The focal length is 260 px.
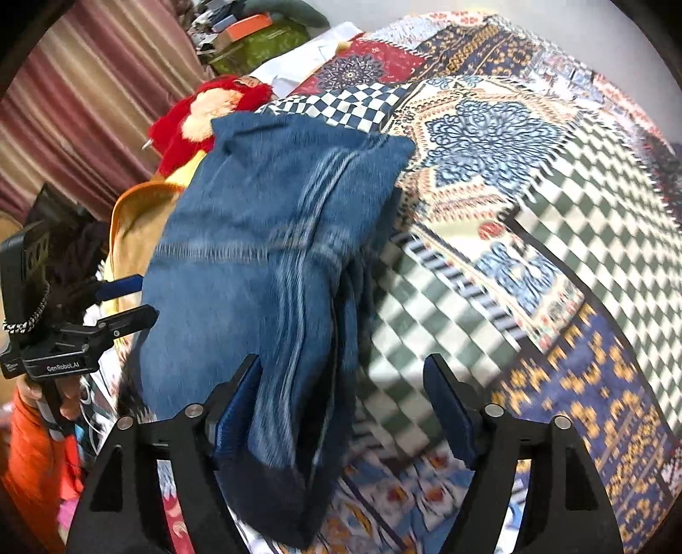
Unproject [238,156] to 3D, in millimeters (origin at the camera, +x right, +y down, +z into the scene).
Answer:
(-89, -110, 187)

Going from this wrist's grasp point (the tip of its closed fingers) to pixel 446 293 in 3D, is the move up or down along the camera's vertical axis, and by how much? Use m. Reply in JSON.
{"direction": "up", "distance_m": 0.033}

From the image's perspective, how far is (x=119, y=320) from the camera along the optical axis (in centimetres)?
14.2

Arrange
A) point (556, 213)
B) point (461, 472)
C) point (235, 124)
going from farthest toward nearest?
point (235, 124) > point (556, 213) > point (461, 472)

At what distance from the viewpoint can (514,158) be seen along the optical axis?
0.156m

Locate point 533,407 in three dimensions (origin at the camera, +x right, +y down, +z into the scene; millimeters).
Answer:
(110, 70, 112)

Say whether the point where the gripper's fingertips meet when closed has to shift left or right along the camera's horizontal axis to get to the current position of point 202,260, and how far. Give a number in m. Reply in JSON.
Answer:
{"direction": "left", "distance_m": 0.106}

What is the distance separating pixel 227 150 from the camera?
0.648ft

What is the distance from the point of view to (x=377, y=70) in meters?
0.329

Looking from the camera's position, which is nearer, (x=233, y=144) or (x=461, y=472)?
(x=461, y=472)

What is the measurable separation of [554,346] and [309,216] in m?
0.168

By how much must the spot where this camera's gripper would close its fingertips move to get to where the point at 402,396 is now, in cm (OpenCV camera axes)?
(3.2, 2.6, 0.9)

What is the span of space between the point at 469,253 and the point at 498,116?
151mm

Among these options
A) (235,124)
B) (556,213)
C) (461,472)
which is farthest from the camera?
(235,124)

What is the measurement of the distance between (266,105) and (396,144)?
25.9cm

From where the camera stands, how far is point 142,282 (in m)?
0.219

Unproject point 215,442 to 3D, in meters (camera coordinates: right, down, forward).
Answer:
(-0.039, 0.047, 0.062)

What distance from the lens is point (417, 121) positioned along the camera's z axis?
22.8 centimetres

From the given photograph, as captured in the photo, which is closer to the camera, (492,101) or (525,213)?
(525,213)

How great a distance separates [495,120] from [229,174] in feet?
0.792

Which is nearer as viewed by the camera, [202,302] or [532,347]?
[532,347]

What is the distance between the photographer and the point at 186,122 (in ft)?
1.302

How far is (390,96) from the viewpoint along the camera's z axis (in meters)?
0.246

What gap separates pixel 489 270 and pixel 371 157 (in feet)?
0.342

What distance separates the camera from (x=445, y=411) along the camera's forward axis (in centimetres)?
8.3

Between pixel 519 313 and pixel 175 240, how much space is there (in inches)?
10.78

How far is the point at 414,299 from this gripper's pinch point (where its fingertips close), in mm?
60
